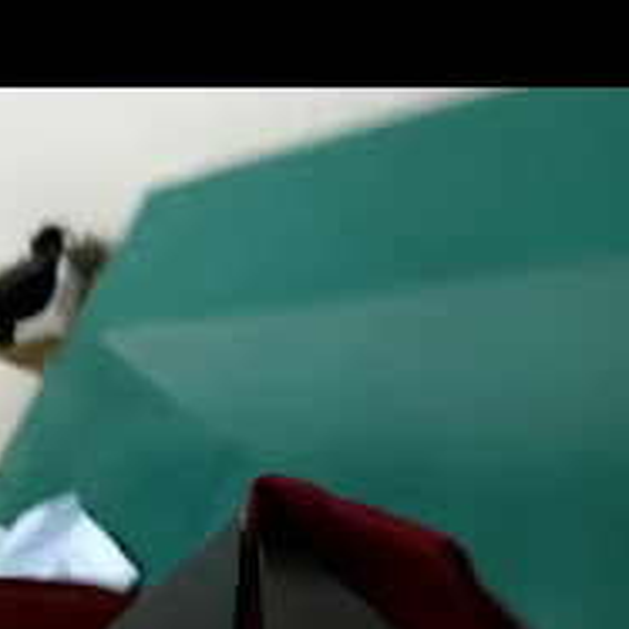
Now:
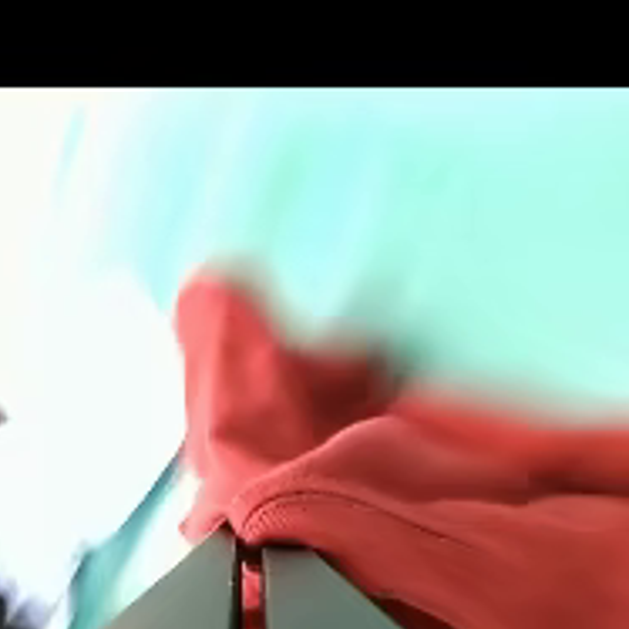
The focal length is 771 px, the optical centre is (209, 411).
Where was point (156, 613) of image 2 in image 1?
on the gripper
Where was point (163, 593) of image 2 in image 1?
on the gripper
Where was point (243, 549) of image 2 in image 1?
on the gripper
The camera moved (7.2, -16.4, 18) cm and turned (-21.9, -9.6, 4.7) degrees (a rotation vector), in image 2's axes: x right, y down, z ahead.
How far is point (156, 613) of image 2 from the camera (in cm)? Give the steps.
In image 1: it moves with the camera, so can't triangulate
Depth ≈ 11.7 cm
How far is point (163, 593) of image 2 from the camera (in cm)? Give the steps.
In image 1: it moves with the camera, so can't triangulate
Depth ≈ 12.5 cm
